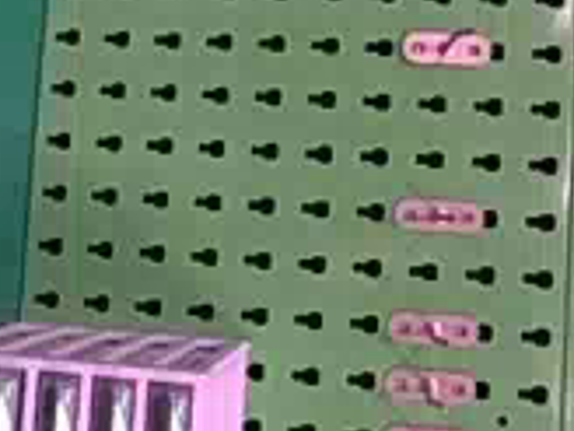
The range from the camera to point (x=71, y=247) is 28.5 in.
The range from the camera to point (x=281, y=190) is 27.3 in.
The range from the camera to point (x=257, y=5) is 27.4 in.
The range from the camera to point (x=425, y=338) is 26.5 in.
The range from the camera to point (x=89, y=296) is 28.4 in.
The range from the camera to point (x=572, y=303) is 25.8 in.
